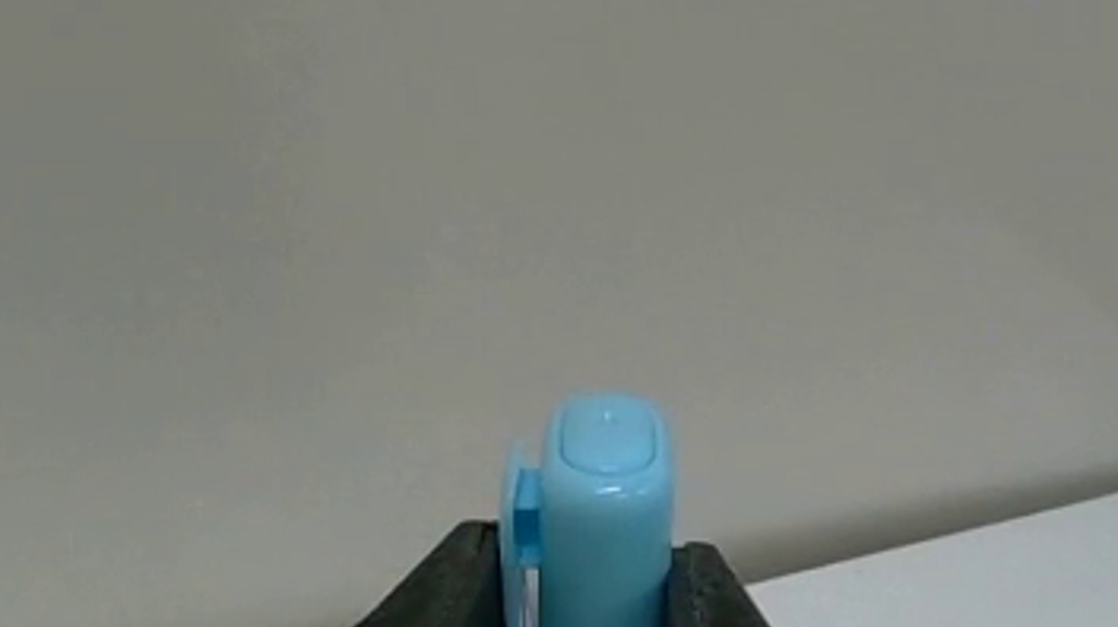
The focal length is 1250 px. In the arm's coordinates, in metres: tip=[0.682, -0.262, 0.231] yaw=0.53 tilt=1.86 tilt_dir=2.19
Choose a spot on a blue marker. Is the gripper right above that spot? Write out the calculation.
Blue marker: pixel (587, 520)
Spot straight below the gripper: (583, 568)
Gap right in the picture ≈ -0.004 m
Gap up in the picture ≈ -0.016 m (as if seen from straight overhead; perspective puts the point's pixel above the landing spot)
Picture right, in the arm's axes = (cos(yaw), sin(yaw)) = (cos(0.53), sin(0.53)) = (0.863, 0.506)
Picture up, in the arm's axes = (-sin(yaw), cos(yaw)) = (-0.506, 0.863)
Move = gap right × picture right + gap up × picture up = -0.004 × (0.863, 0.506) + (-0.016) × (-0.506, 0.863) = (0.005, -0.016) m
Target = tip + move = (0.682, -0.262) + (0.005, -0.016) = (0.687, -0.278) m
Distance to move = √(0.005² + (-0.016)²) = 0.017 m
Lined up (within 0.02 m)? 0.017 < 0.02, so yes
